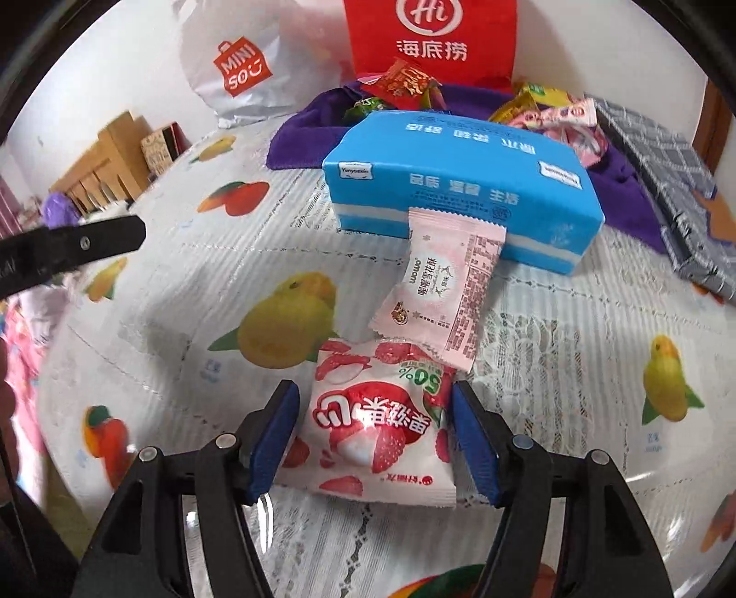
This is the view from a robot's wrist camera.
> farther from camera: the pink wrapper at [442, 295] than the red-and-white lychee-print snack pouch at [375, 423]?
Yes.
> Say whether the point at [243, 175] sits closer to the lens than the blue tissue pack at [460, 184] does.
No.
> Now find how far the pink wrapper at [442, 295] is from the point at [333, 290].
About 0.062 meters.
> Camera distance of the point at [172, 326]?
About 0.155 meters.
